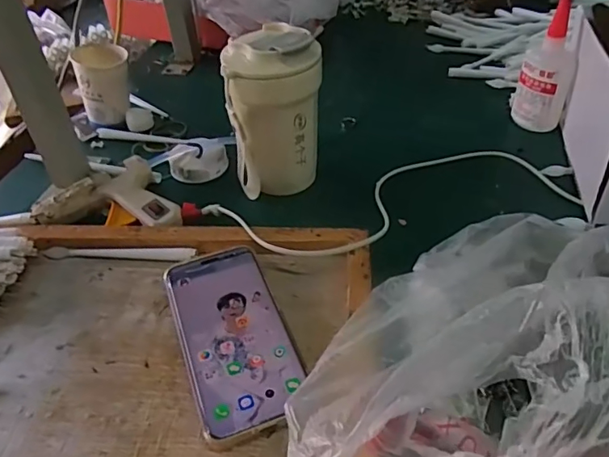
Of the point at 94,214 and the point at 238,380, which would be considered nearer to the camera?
the point at 238,380

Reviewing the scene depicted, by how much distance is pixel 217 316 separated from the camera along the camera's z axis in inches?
15.79

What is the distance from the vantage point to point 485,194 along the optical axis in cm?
52.3

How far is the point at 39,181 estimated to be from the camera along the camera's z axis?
2.119ft

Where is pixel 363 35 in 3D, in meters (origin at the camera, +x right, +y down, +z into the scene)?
(0.096, -0.314, 0.846)

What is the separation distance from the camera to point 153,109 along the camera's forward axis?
682 mm

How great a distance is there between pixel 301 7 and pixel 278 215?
13.23 inches

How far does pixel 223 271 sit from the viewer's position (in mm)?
435

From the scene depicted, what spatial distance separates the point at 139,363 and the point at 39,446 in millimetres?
82

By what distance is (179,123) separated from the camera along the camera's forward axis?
66.0 centimetres

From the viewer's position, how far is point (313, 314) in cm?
41.8

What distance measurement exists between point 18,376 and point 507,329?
0.346 meters

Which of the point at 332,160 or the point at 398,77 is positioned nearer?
the point at 332,160

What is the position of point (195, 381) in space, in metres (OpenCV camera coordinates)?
(-0.076, 0.108, 0.365)

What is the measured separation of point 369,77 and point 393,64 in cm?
5.0

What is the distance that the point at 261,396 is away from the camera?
35.2cm

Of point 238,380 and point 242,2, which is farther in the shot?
point 242,2

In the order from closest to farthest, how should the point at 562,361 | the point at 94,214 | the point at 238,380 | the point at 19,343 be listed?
the point at 562,361
the point at 238,380
the point at 19,343
the point at 94,214

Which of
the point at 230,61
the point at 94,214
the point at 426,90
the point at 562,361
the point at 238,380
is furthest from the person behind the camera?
the point at 426,90

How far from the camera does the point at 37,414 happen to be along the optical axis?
363 mm

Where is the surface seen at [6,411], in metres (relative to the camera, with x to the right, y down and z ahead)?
(-0.210, 0.129, 0.366)

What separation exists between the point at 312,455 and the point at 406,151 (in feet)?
1.350

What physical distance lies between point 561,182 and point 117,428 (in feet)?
1.531
